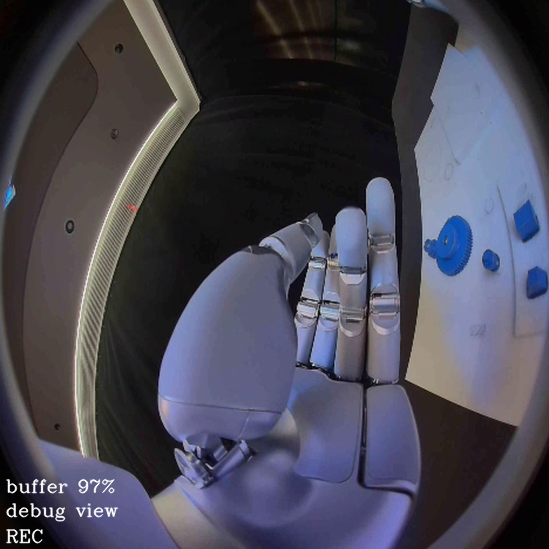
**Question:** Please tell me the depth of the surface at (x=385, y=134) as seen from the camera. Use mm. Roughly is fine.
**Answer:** The distance from the camera to the surface at (x=385, y=134) is 667 mm.

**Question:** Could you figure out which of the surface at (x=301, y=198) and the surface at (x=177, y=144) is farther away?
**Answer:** Looking at the surface at (x=301, y=198) and the surface at (x=177, y=144), the one further back is the surface at (x=177, y=144).

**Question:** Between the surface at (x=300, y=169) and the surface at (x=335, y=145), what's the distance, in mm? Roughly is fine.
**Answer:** The actual distance between the surface at (x=300, y=169) and the surface at (x=335, y=145) is close to 239 mm.

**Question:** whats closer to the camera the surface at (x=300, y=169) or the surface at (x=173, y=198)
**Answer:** Between the surface at (x=300, y=169) and the surface at (x=173, y=198), the one closer to the camera is the surface at (x=300, y=169).

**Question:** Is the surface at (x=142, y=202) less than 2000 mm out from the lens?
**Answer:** yes

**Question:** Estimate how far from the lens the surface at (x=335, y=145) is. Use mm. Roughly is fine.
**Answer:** Along the camera's viewing axis, the surface at (x=335, y=145) is 721 mm out.

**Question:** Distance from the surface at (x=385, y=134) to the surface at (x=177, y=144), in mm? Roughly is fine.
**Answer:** From the surface at (x=177, y=144) to the surface at (x=385, y=134) it is 1712 mm.

